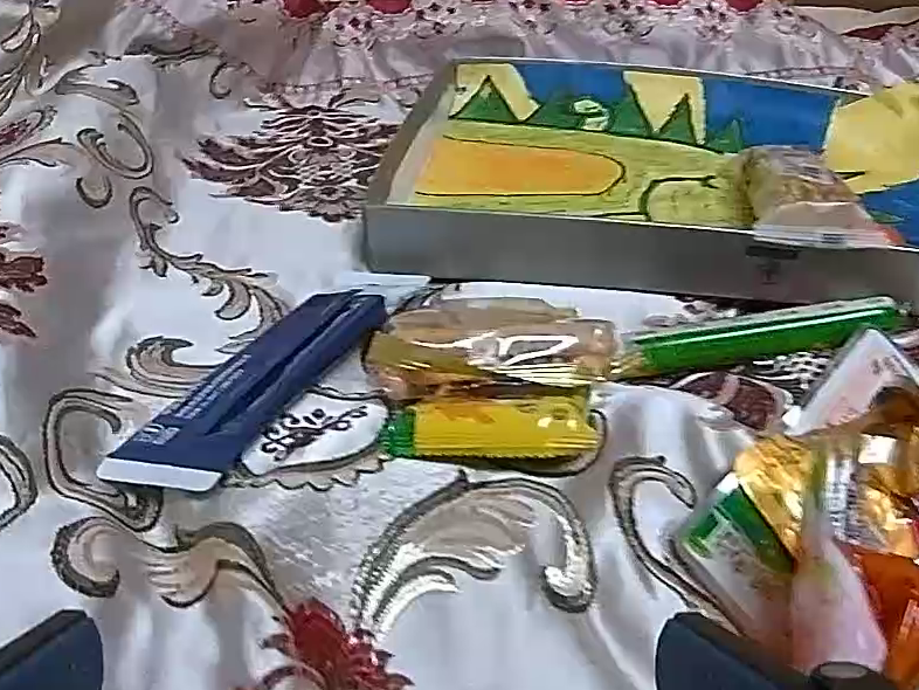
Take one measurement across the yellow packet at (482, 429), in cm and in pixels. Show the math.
Physical size ≈ 6.1 cm
Edges: (381, 434), (591, 425)
Size in pixels = √((591 - 381)² + (434 - 425)²) = 210 px
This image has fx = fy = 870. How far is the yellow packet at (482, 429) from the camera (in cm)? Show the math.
Depth = focal length · physical size / size in pixels = 870 · 6.1 / 210 = 25.3 cm
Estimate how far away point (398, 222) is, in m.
0.389
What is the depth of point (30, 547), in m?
0.208
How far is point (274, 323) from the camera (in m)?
0.341
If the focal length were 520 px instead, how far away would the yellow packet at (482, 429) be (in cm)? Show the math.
Depth = focal length · physical size / size in pixels = 520 · 6.1 / 210 = 15.1 cm
